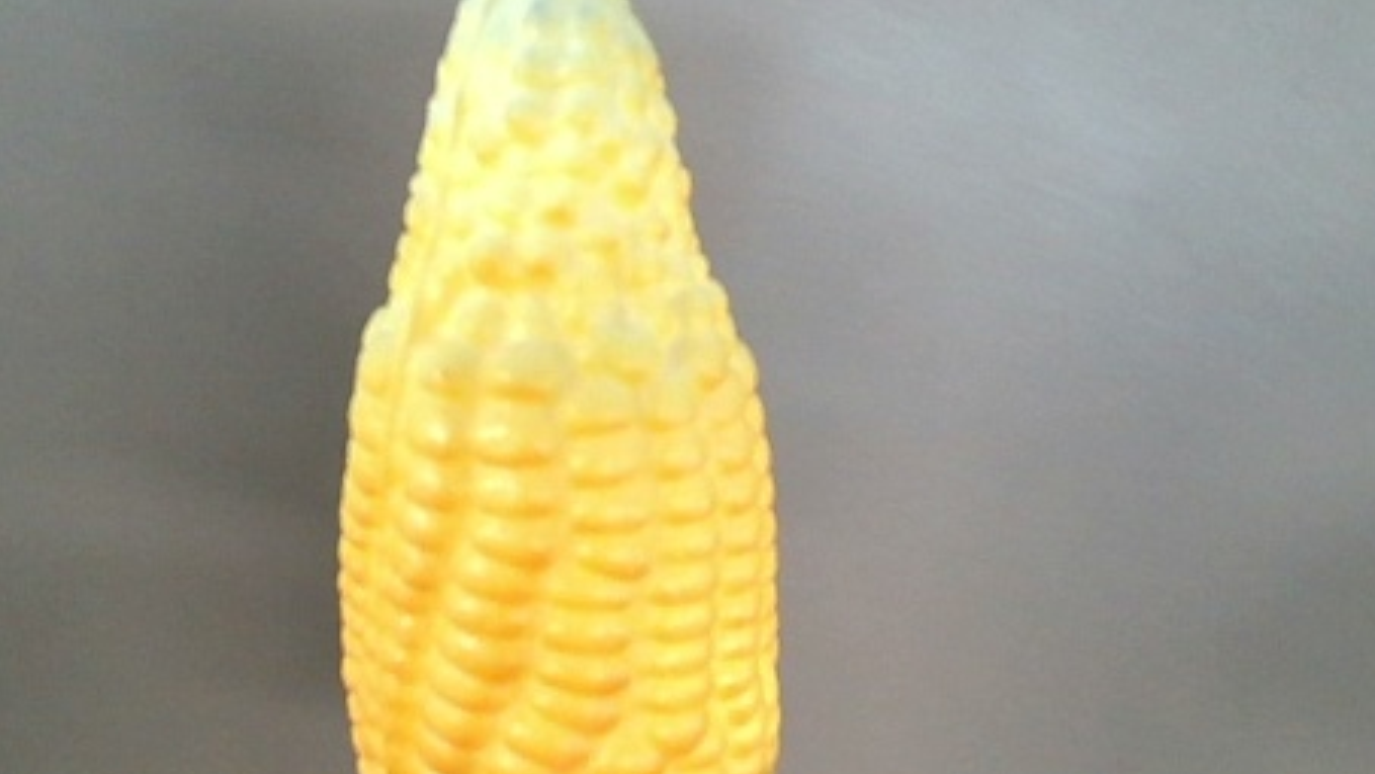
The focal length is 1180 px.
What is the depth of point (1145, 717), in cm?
32.7
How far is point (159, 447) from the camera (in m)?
0.31
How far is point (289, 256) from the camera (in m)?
0.30
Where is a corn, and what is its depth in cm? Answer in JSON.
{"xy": [556, 526], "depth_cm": 9.9}
